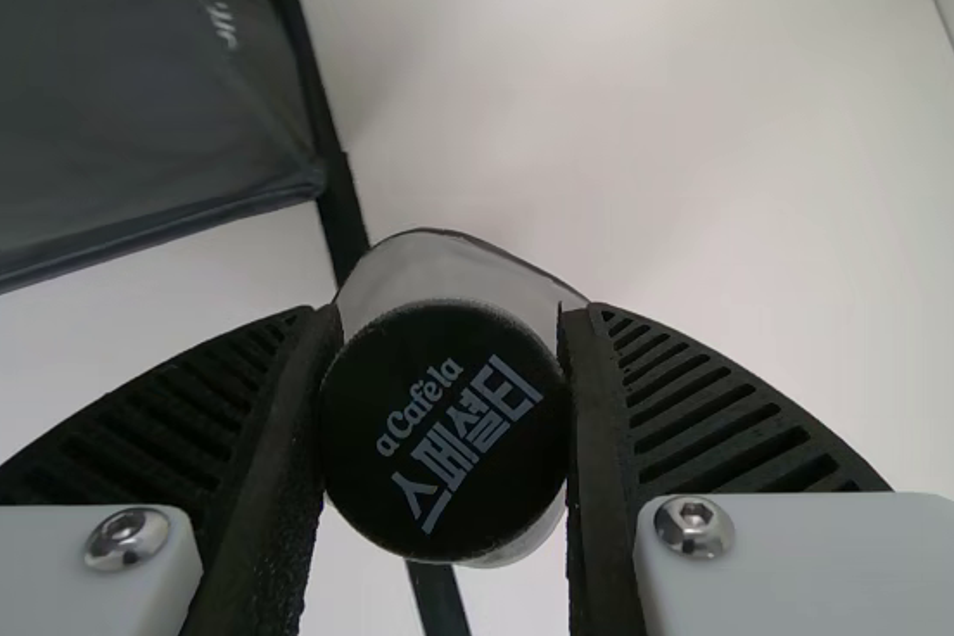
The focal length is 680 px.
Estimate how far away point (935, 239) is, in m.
0.319
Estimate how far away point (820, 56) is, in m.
0.331
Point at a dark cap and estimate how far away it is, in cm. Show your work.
Pixel: (443, 401)
Edges: (444, 301), (444, 560)
Span in the image = 560 - 301 = 259 px
True span ≈ 3.7 cm
Distance from the camera = focal length * true span / span in the image = 680 * 3.7 / 259 = 9.7 cm
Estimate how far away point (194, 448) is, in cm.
8.0
